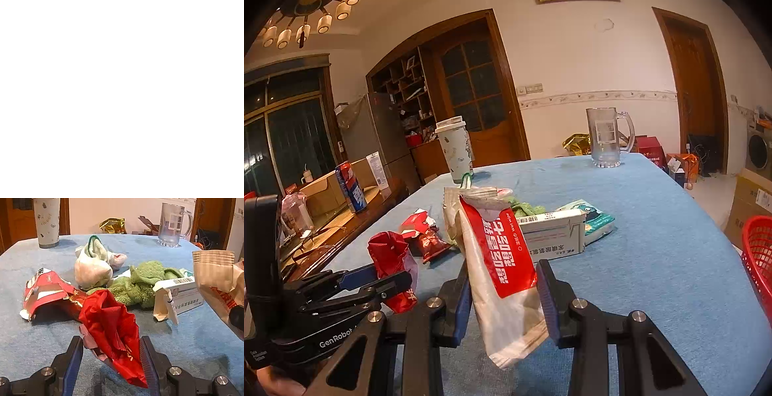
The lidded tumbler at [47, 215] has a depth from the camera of 38 centimetres.
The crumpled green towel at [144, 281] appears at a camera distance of 22 centimetres.
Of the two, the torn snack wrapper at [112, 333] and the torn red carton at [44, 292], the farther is the torn red carton.
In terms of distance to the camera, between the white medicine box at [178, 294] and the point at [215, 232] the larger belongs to the point at [215, 232].
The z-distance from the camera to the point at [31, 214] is 187 centimetres.
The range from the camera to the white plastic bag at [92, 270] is 24 centimetres.
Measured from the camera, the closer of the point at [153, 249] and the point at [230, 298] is the point at [230, 298].
